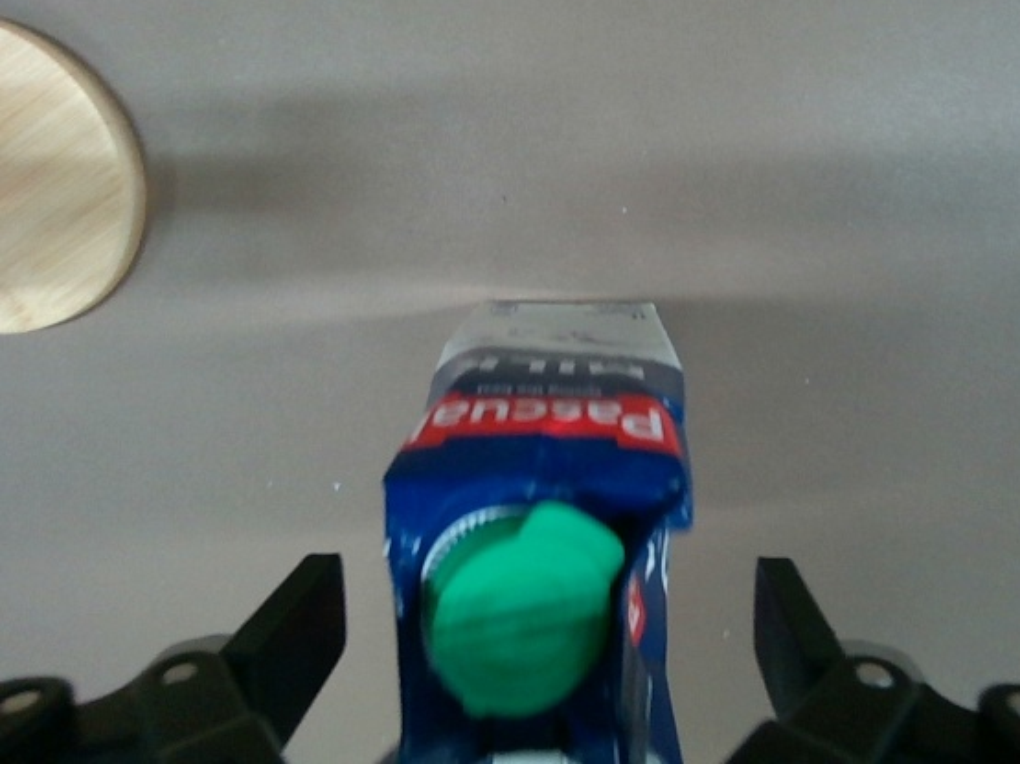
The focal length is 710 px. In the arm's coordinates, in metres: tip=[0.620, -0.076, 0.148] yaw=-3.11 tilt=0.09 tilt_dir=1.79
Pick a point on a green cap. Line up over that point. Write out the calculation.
Green cap: at (517, 599)
Spot straight below the gripper: (549, 600)
Offset right in the image ≈ -0.002 m
Offset up in the image ≈ 0.027 m
Image right, in the arm's axes = (cos(yaw), sin(yaw)) = (cos(-3.11), sin(-3.11)) = (-1.000, -0.032)
Image up, in the arm's axes = (-sin(yaw), cos(yaw)) = (0.032, -1.000)
Move = offset right * image right + offset up * image up = -0.002 * (-1.000, -0.032) + 0.027 * (0.032, -1.000) = (0.003, -0.027) m
New position = tip + move = (0.620, -0.076) + (0.003, -0.027) = (0.623, -0.103) m
Distance to move = sqrt(0.003^2 + (-0.027)^2) = 0.027 m
Lined up already (within 0.02 m)? 0.027 >= 0.02, so no
